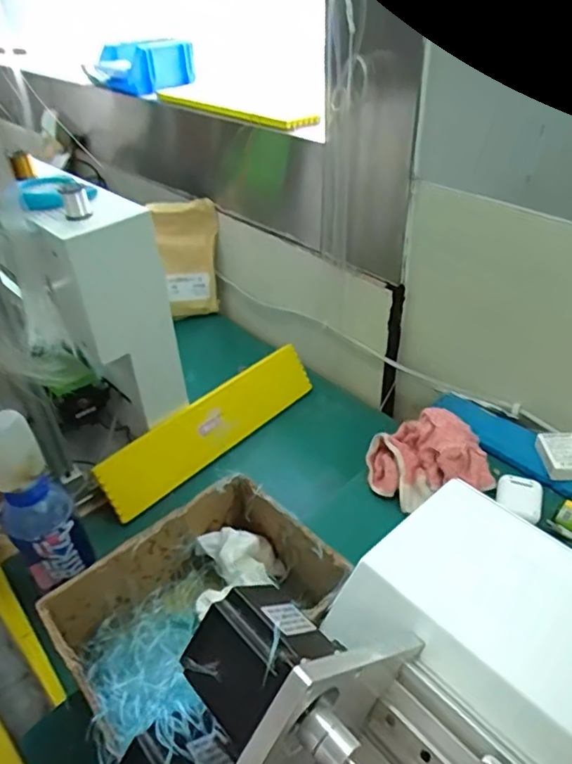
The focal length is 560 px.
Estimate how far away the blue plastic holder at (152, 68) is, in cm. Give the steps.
Opposite edges: (99, 69), (193, 60)
Actual size: about 17.9 cm
Size in the image = sqrt((193 - 99)^2 + (69 - 60)^2) = 94 px
Distance from the camera = focal length * actual size / size in the image = 560 * 17.9 / 94 = 106.6 cm
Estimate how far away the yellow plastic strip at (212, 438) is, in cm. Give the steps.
Opposite edges: (107, 498), (302, 365)
Actual size: about 32.7 cm
Size in the image = sqrt((302 - 107)^2 + (498 - 365)^2) = 236 px
Distance from the camera = focal length * actual size / size in the image = 560 * 32.7 / 236 = 77.6 cm
